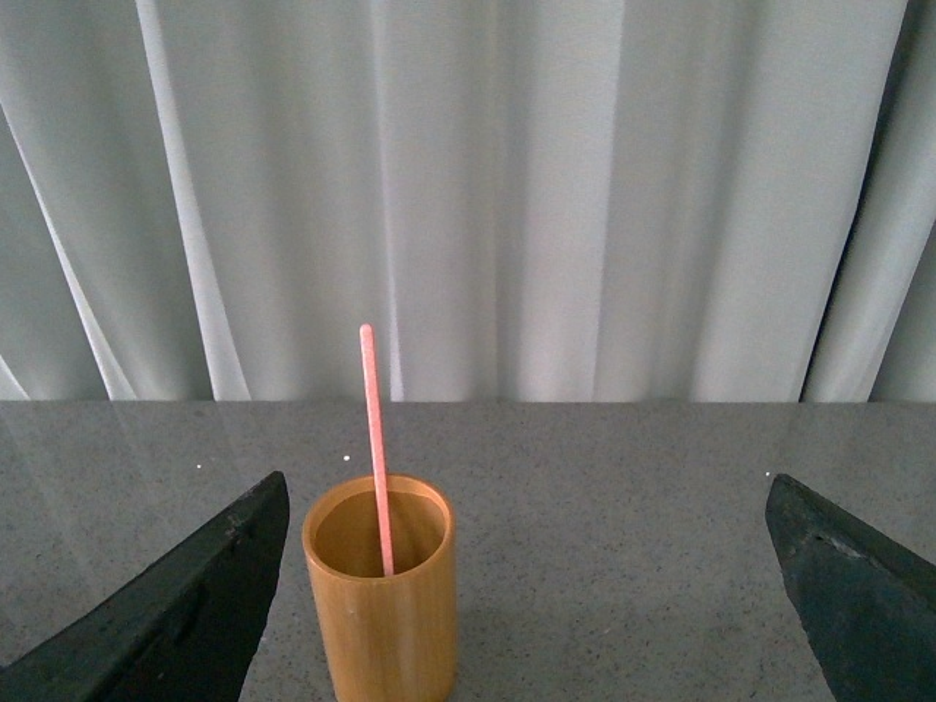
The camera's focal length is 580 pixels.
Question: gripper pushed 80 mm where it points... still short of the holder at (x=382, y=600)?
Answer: Yes

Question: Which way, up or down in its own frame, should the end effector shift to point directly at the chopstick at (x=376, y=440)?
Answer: Down

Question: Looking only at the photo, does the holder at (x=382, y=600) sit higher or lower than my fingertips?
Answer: Lower

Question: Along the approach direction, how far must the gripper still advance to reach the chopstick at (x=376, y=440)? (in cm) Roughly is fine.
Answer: ~18 cm

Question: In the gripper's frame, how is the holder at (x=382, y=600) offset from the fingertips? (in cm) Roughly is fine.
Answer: Left 5 cm / down 17 cm / forward 11 cm

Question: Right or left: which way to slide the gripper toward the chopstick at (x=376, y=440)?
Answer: Left

